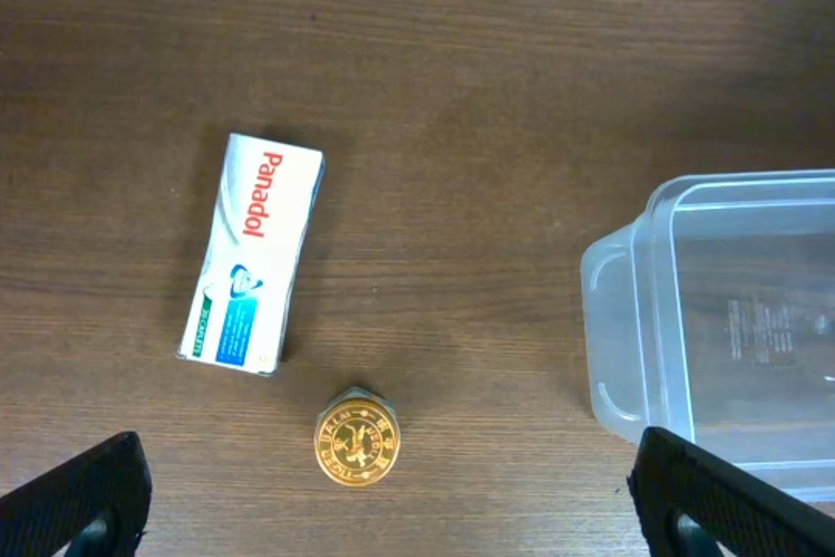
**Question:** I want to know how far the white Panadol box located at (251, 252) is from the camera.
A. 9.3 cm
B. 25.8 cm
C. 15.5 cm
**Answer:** B

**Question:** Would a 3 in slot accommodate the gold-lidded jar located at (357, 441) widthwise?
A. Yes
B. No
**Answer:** A

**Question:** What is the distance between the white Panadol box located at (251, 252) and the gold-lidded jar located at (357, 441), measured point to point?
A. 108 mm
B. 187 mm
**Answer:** A

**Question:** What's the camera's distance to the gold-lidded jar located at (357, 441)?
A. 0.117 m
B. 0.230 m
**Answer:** B

